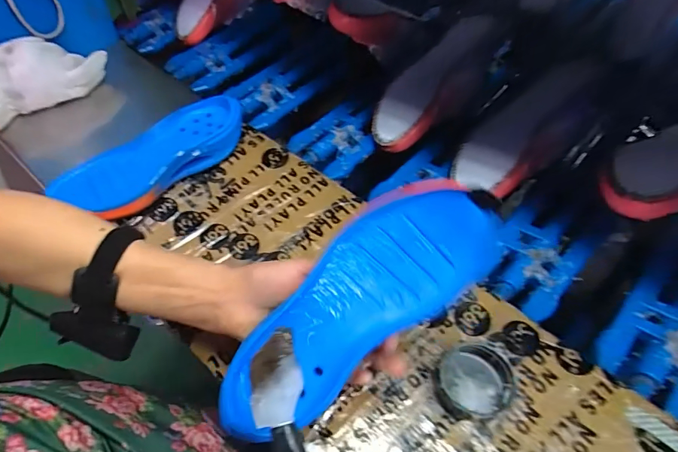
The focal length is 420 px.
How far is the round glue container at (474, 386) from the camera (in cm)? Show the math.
Endpoints: (434, 382), (515, 382)
True span ≈ 7.0 cm
Span in the image = 515 - 434 = 81 px
Distance = focal length * true span / span in the image = 420 * 7.0 / 81 = 36.3 cm
